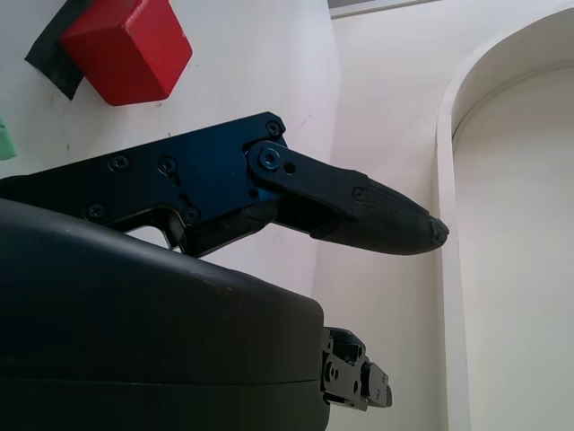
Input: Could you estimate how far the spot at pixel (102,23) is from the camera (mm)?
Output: It's roughly 186 millimeters from the lens.
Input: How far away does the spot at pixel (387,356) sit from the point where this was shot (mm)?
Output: It's roughly 585 millimeters from the lens.
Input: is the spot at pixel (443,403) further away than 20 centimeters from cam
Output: Yep
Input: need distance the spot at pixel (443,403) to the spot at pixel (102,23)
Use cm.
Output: That's roughly 55.1 centimeters.
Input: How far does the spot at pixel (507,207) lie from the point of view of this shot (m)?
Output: That's 0.669 meters.
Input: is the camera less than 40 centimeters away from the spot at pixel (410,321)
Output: Nope
